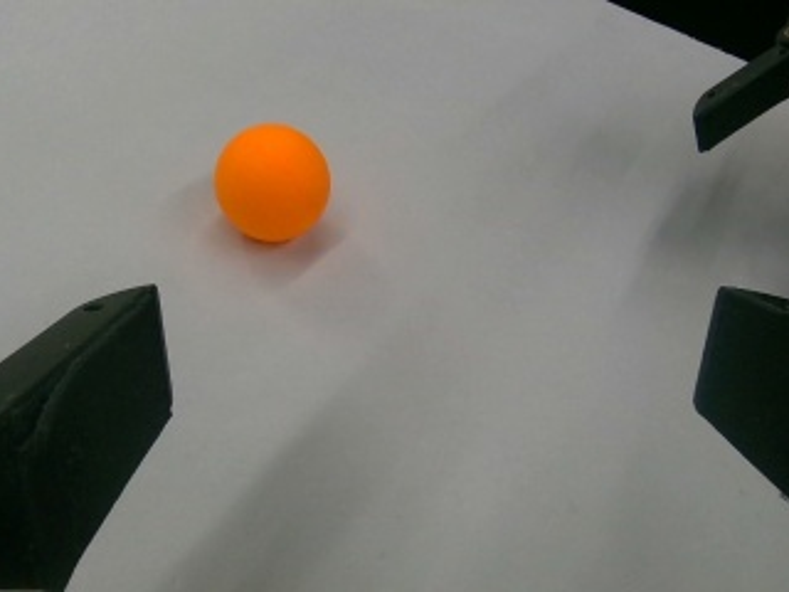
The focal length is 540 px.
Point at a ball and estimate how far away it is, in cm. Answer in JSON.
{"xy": [274, 181], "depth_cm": 17.4}
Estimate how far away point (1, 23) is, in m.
0.250
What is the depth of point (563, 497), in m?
0.161
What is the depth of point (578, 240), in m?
0.233
